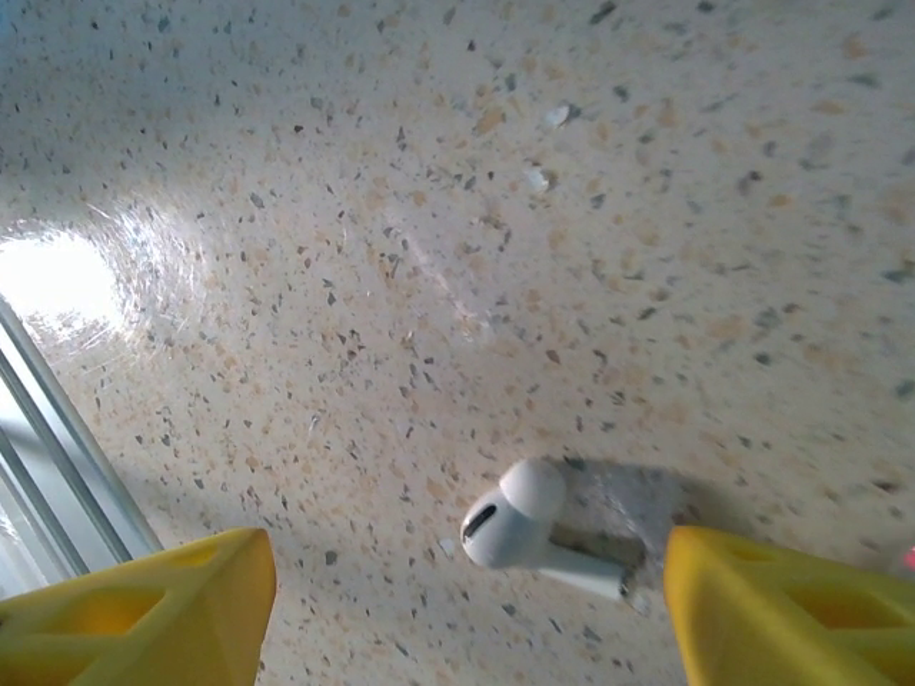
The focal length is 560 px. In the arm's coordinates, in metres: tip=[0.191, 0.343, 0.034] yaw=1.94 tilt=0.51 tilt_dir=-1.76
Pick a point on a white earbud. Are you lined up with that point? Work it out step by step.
White earbud: at (506, 528)
Going straight down, the gripper lands at: (494, 524)
Offset right in the image: about 0.002 m
Offset up in the image: about -0.001 m
Image right, in the arm's axes = (cos(yaw), sin(yaw)) = (cos(1.94), sin(1.94)) = (-0.361, 0.933)
Image up, in the arm's axes = (-sin(yaw), cos(yaw)) = (-0.933, -0.361)
Move = offset right * image right + offset up * image up = 0.002 * (-0.361, 0.933) + (-0.001) * (-0.933, -0.361) = (0.000, 0.002) m
Target = tip + move = (0.191, 0.343) + (0.000, 0.002) = (0.191, 0.345) m
Length of the move = sqrt(0.000^2 + 0.002^2) = 0.002 m
Lined up (within 0.02 m)? 0.002 < 0.02, so yes
